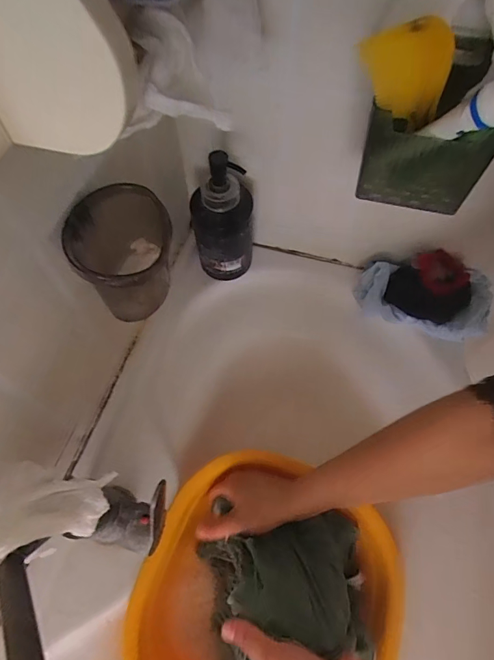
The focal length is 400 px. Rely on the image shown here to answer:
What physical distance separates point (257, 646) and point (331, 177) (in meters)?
0.492

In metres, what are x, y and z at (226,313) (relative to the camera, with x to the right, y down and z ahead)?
(-0.031, -0.025, 0.602)

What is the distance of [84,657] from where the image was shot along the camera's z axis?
399mm

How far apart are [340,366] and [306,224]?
21.1 cm

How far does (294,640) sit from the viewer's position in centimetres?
32.2

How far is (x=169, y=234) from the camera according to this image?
364mm

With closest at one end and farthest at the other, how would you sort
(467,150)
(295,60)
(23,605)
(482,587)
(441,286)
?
(23,605), (467,150), (295,60), (482,587), (441,286)

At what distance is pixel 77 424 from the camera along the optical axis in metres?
0.441

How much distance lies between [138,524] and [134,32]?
1.271 ft

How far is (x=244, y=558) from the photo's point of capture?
396 mm

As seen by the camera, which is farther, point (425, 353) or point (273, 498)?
point (425, 353)

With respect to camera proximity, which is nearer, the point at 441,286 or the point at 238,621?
the point at 238,621

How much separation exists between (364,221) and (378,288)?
0.304 ft

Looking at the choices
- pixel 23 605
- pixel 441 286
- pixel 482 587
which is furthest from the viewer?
pixel 441 286

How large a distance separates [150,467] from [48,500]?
0.637 feet

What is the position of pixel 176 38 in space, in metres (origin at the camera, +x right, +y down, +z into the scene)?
(-0.043, -0.179, 0.248)

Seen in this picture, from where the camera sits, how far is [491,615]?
18.04 inches

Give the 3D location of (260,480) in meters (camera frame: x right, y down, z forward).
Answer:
(0.015, 0.165, 0.442)

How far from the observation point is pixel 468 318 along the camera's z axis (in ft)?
1.682

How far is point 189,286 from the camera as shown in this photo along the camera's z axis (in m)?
0.596

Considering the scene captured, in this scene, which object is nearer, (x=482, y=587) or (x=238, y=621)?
(x=238, y=621)

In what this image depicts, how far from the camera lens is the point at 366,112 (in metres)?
0.421

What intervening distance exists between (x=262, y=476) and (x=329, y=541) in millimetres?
98
